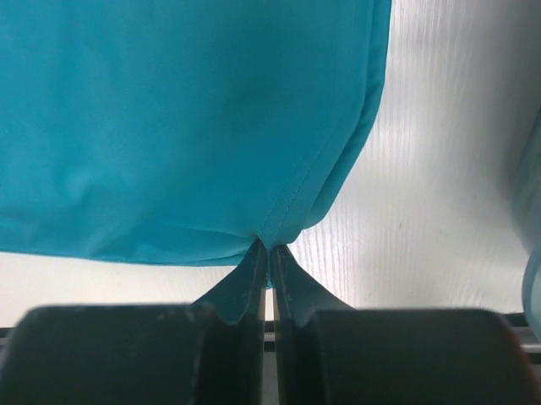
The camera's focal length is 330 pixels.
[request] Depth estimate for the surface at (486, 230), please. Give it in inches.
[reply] About 9.1 in from the camera.
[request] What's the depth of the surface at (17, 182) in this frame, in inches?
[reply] I'd estimate 8.4 in.
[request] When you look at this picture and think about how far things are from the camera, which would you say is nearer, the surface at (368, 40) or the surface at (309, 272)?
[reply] Going with the surface at (368, 40).
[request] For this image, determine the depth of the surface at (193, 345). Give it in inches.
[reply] Estimated at 1.2 in.
